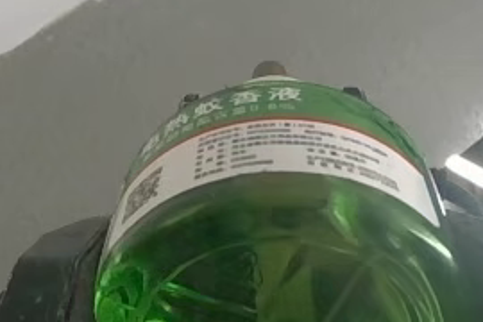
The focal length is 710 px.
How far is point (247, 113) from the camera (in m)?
0.083
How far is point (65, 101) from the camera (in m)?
0.684
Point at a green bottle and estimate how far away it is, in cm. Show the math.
Pixel: (279, 305)
Edges: (97, 317), (444, 230)
Size in the image = √((444 − 97)² + (317 − 230)²) = 358 px
Real size ≈ 3.8 cm
Distance from the camera = focal length × real size / size in the image = 710 × 3.8 / 358 = 7.5 cm
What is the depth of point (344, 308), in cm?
7.4
